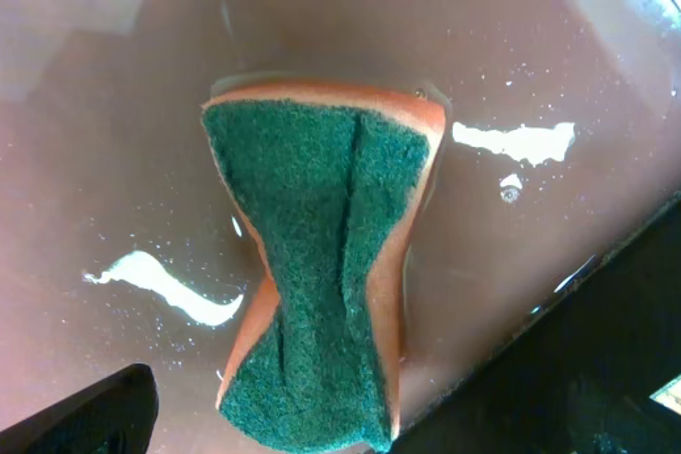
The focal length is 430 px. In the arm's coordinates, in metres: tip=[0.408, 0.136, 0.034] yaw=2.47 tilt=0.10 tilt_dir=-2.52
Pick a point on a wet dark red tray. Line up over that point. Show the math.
Wet dark red tray: pixel (61, 156)
Where the gripper would land: (359, 356)
Gap right in the picture ≈ -0.077 m
Gap up in the picture ≈ 0.046 m
Picture right, in the arm's axes = (cos(yaw), sin(yaw)) = (cos(2.47), sin(2.47)) = (-0.783, 0.622)
Picture up, in the arm's axes = (-sin(yaw), cos(yaw)) = (-0.622, -0.783)
Move = gap right × picture right + gap up × picture up = -0.077 × (-0.783, 0.622) + 0.046 × (-0.622, -0.783) = (0.032, -0.084) m
Goal = tip + move = (0.408, 0.136) + (0.032, -0.084) = (0.440, 0.052) m
Distance to move = √(0.032² + (-0.084)²) = 0.090 m
Lined up before the move (within 0.02 m)? 0.090 ≥ 0.02, so no
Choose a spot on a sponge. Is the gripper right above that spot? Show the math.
Sponge: pixel (323, 268)
Where the gripper would land: (359, 356)
Gap right in the picture ≈ -0.008 m
Gap up in the picture ≈ 0.024 m
Picture right, in the arm's axes = (cos(yaw), sin(yaw)) = (cos(2.47), sin(2.47)) = (-0.783, 0.622)
Picture up, in the arm's axes = (-sin(yaw), cos(yaw)) = (-0.622, -0.783)
Move = gap right × picture right + gap up × picture up = -0.008 × (-0.783, 0.622) + 0.024 × (-0.622, -0.783) = (-0.009, -0.024) m
Goal = tip + move = (0.408, 0.136) + (-0.009, -0.024) = (0.399, 0.112) m
Distance to move = √((-0.009)² + (-0.024)²) = 0.026 m
Lined up (within 0.02 m)? 0.026 ≥ 0.02, so no
